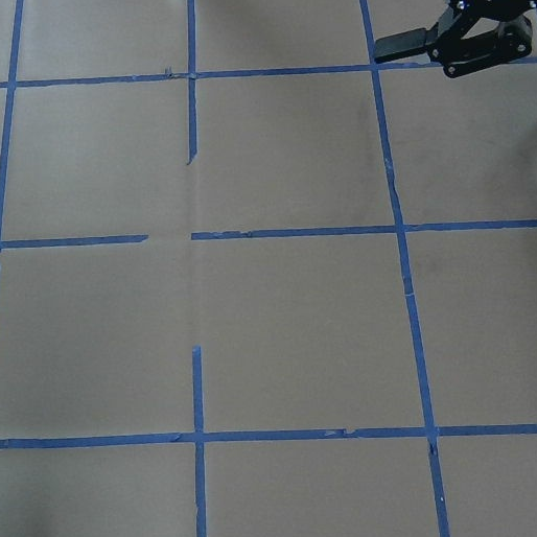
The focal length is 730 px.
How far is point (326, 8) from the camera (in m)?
1.015
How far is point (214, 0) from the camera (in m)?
1.035
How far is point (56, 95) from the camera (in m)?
0.984
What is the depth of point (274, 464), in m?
0.770
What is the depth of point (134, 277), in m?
0.865
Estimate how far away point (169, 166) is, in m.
0.926
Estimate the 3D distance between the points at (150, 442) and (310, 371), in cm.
19.1
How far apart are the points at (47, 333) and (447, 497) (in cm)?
46.4
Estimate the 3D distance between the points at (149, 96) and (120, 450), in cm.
46.2
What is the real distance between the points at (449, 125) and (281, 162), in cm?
22.0
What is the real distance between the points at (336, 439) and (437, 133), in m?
0.412
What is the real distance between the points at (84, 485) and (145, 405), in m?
0.105
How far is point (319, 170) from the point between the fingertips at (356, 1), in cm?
40.4
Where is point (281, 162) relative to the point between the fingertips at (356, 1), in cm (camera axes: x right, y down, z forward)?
0.3, 6.7, 40.0
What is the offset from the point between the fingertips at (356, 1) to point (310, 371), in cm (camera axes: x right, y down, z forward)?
2.0, 31.1, 28.8
